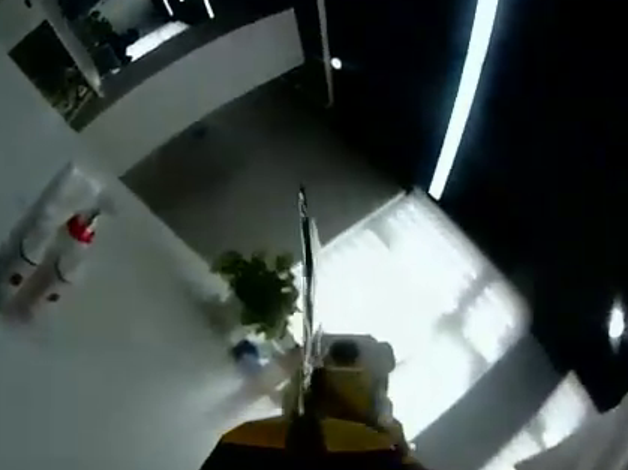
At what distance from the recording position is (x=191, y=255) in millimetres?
1526

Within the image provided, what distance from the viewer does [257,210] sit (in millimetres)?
2848

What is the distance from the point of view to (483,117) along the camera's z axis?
2.033 metres

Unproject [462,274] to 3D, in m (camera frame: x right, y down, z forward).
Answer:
(1.269, 0.313, 2.495)

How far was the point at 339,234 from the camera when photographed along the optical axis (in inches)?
107.40

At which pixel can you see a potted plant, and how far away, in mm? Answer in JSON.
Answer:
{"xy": [261, 286], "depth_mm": 1154}

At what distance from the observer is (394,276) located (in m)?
2.557

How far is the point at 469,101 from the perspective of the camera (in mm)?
1617

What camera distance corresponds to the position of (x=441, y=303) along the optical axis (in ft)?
7.874

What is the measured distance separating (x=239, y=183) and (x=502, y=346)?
2779 mm

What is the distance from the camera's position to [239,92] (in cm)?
269.6

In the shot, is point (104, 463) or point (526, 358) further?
point (526, 358)

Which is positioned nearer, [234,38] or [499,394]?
[499,394]

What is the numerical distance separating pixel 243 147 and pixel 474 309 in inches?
105.44

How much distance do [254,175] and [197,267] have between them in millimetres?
1709

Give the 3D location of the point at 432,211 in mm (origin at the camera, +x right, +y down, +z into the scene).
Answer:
(1099, -233, 2819)

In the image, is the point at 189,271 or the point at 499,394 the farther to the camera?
the point at 499,394

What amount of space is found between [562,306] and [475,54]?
2.197 m
